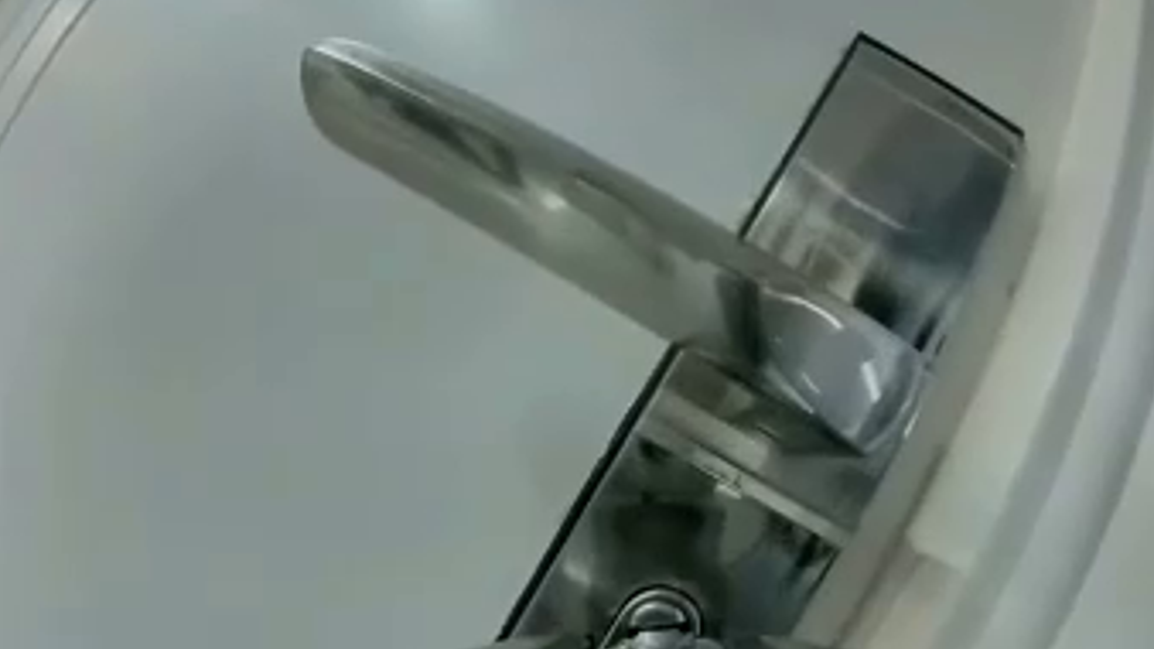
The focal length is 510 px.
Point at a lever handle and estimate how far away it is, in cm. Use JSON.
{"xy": [534, 192], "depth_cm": 8.1}
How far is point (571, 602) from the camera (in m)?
0.13
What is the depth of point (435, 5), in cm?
16.4
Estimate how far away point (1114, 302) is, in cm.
11.2
